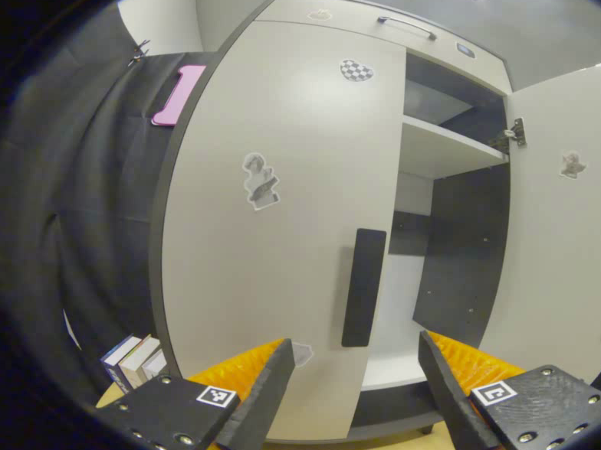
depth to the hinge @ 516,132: 28.1 centimeters
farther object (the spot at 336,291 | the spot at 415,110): the spot at 415,110
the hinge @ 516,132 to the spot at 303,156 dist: 39.1 centimeters
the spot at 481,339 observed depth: 32.6 centimeters
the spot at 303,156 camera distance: 26.2 centimeters
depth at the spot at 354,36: 26.0 centimeters
